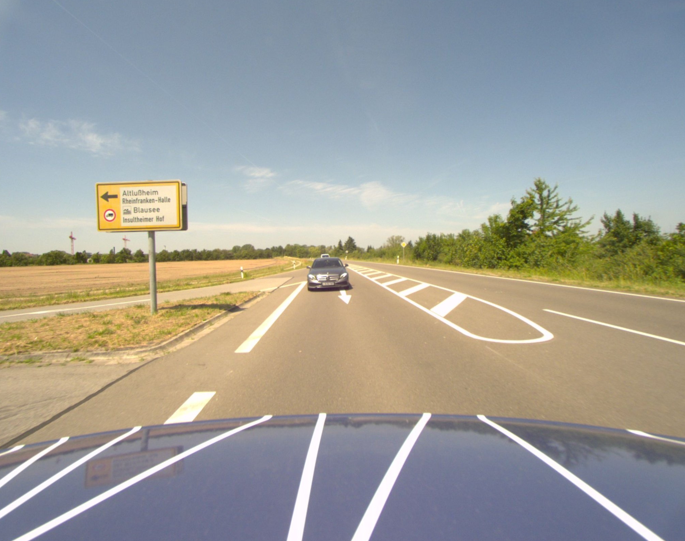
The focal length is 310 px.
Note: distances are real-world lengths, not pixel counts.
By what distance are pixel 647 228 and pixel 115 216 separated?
156 feet

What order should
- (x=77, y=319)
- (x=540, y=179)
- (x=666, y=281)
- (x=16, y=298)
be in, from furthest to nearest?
(x=540, y=179) → (x=16, y=298) → (x=666, y=281) → (x=77, y=319)

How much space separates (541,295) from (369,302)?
5.92m

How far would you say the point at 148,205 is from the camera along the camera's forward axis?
24.5 ft

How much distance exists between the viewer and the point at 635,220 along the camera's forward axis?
3606cm

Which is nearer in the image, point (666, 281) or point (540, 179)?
point (666, 281)

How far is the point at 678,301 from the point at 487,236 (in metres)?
17.4

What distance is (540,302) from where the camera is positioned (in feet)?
31.3

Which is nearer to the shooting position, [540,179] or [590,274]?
[590,274]

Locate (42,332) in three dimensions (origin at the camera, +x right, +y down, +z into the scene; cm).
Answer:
(-706, 146, 684)

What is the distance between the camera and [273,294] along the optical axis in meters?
13.7

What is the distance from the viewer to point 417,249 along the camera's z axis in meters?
44.4

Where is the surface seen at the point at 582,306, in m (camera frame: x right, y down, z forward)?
(6.39, 0.96, 8.77)

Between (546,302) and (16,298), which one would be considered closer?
(546,302)

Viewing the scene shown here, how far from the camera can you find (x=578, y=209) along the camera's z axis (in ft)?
75.5

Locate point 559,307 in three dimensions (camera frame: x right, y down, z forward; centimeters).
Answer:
(572, 98, 868)

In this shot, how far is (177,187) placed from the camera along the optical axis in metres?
7.53

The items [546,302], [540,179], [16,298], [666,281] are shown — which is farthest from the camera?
[540,179]

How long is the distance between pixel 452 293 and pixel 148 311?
10.7m

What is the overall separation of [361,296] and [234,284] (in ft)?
37.0

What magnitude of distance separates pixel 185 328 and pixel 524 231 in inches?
954

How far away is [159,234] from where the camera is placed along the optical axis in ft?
24.6

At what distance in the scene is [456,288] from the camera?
13.5m
